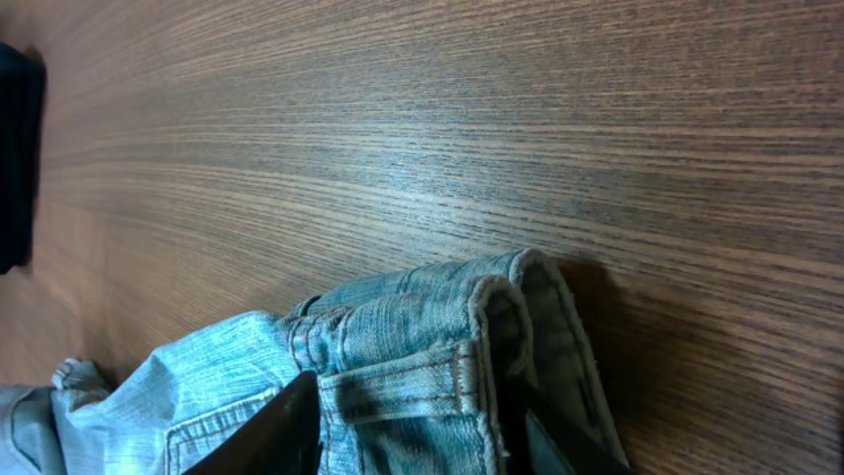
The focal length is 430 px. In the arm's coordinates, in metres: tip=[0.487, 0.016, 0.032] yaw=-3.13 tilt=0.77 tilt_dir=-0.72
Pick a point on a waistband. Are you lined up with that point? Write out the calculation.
Waistband: at (435, 329)
Spot straight below the gripper: (416, 393)
Error right in the image ≈ 0.009 m
Error up in the image ≈ 0.016 m
Image right, in the arm's axes = (cos(yaw), sin(yaw)) = (cos(-3.13), sin(-3.13)) = (-1.000, -0.012)
Image up, in the arm's axes = (-sin(yaw), cos(yaw)) = (0.012, -1.000)
Move = error right × image right + error up × image up = 0.009 × (-1.000, -0.012) + 0.016 × (0.012, -1.000) = (-0.009, -0.016) m
New position = tip + move = (0.487, 0.016) + (-0.009, -0.016) = (0.478, 0.000) m
Length of the move = √((-0.009)² + (-0.016)²) = 0.018 m
Lined up (within 0.02 m)? 0.018 < 0.02, so yes
